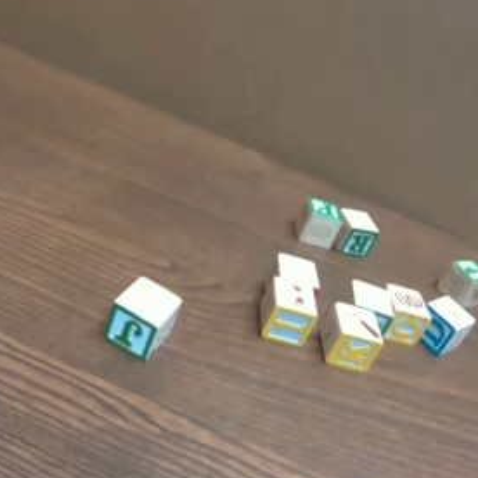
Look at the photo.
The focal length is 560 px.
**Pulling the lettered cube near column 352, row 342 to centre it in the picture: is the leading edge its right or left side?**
left

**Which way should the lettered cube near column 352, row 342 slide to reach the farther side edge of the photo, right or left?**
left

